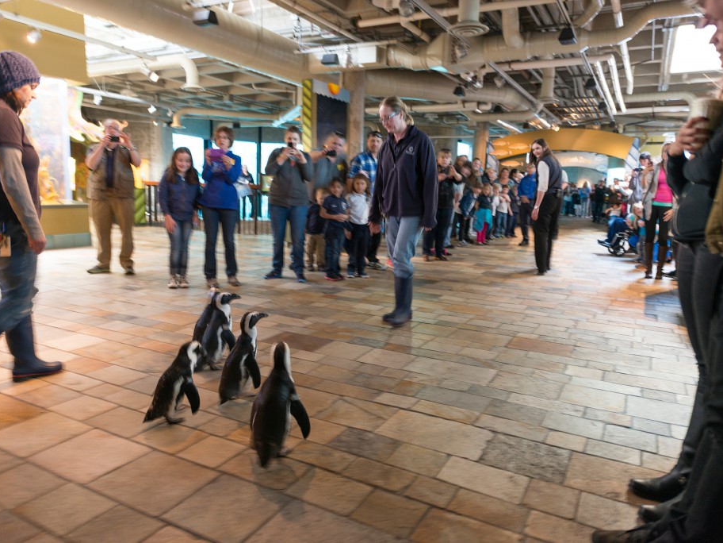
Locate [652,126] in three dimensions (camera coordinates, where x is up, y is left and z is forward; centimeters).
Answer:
(721, -1447, 2603)

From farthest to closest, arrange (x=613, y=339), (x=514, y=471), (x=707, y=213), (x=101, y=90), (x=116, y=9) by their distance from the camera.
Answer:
(x=101, y=90) → (x=116, y=9) → (x=613, y=339) → (x=514, y=471) → (x=707, y=213)

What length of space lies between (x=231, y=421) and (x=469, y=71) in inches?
411

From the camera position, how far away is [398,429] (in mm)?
2640

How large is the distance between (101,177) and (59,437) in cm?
502

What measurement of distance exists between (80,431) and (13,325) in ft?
2.87

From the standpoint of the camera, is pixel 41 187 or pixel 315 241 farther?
pixel 41 187

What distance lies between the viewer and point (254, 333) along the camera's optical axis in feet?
9.88

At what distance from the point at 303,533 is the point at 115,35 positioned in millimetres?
13476

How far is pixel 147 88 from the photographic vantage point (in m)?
18.7

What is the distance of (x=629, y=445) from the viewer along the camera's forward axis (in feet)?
8.28

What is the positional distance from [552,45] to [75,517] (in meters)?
10.7

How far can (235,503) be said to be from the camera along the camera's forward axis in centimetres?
197

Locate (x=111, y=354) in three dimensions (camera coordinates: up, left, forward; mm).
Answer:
(-594, 1793, 3652)

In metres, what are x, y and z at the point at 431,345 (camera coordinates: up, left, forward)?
(-0.59, -0.56, 4.12)

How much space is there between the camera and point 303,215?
6.84 m

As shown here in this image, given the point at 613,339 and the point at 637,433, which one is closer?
the point at 637,433

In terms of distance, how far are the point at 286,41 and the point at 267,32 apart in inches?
22.0

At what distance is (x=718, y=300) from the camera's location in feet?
5.54

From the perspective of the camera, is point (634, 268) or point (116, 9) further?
point (634, 268)

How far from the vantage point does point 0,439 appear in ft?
7.89

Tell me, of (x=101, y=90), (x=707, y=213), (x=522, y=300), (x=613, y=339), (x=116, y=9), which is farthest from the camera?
(x=101, y=90)

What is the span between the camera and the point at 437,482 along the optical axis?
7.09ft
